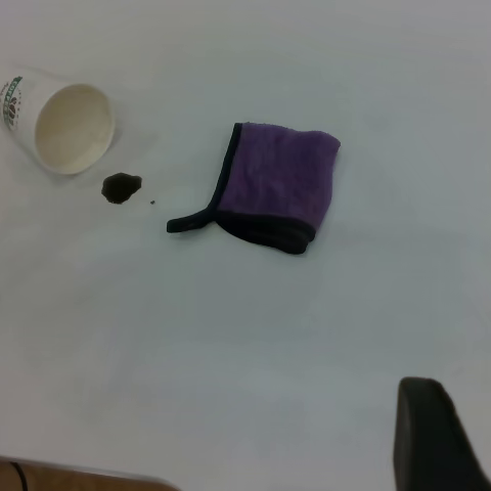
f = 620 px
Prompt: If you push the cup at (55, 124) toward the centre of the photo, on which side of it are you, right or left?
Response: Left

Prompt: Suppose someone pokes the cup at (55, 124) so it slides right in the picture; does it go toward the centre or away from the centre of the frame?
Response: Toward the centre

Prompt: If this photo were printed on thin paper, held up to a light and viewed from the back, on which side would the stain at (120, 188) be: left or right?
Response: Right

